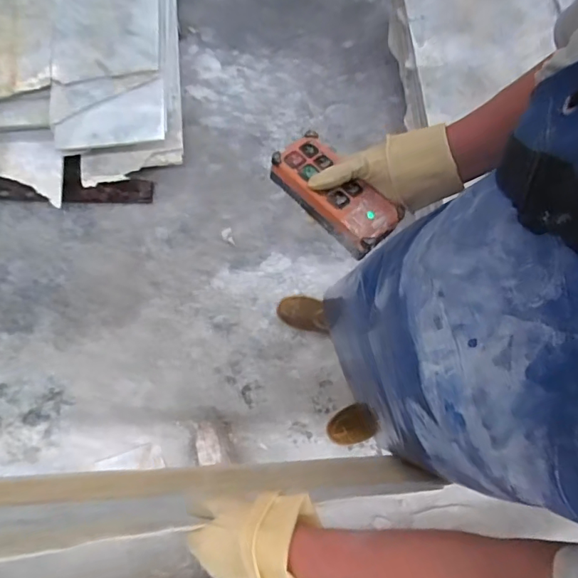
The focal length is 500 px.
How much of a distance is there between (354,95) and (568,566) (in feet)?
4.92

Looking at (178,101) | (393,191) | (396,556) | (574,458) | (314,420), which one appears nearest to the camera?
(574,458)

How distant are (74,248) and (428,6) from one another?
1215mm

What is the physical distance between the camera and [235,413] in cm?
136.8

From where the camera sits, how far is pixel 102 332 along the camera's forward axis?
4.876ft

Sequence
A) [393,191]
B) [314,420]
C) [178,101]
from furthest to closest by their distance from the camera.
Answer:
[178,101]
[314,420]
[393,191]

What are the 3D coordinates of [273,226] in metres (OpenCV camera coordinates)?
(-0.046, -0.189, 1.514)

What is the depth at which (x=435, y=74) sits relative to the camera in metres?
1.16

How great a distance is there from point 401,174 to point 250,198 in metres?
1.04

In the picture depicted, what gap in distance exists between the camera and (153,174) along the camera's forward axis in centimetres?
158.0

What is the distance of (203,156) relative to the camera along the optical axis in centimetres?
161.1

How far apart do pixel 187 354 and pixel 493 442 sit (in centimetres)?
121.7

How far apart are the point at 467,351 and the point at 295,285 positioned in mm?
1111

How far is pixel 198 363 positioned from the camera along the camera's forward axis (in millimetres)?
1423

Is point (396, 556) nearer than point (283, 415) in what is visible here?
Yes

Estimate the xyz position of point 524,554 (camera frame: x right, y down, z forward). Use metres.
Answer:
(0.167, 0.188, 0.353)

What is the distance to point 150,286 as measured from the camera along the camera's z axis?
1526 mm

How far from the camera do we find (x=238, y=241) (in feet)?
4.97

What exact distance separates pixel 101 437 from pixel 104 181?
758 millimetres

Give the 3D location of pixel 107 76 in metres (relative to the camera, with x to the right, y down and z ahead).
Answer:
(-0.525, -0.613, 1.440)

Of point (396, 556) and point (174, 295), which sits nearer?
point (396, 556)

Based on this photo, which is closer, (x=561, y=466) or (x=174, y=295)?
(x=561, y=466)

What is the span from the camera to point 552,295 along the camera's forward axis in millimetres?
259
